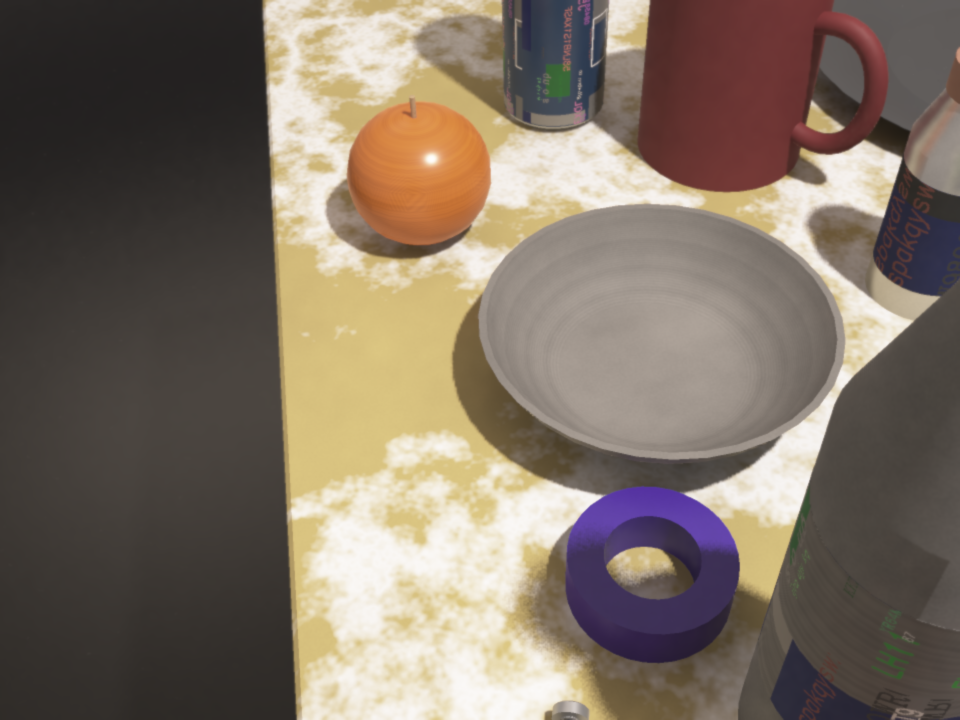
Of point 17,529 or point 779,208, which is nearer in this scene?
point 779,208

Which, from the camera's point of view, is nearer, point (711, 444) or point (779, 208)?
point (711, 444)

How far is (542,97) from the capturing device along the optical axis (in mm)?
525

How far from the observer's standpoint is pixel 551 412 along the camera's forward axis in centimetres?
39.3

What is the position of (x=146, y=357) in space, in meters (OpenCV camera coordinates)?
(-0.479, -0.004, 1.493)

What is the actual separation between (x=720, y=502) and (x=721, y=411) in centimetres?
4.1

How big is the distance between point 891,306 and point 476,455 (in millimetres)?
190

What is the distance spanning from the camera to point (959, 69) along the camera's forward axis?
0.37 m

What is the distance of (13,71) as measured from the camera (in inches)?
80.58

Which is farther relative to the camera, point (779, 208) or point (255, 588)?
point (255, 588)

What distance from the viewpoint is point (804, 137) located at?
487 millimetres

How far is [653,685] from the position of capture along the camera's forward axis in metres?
0.33

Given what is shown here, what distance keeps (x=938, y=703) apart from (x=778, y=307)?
0.21 metres

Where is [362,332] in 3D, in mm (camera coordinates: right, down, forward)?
(-50, -12, 446)

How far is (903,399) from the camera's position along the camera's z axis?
202mm

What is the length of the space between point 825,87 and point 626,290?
205 mm

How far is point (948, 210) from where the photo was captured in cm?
39.7
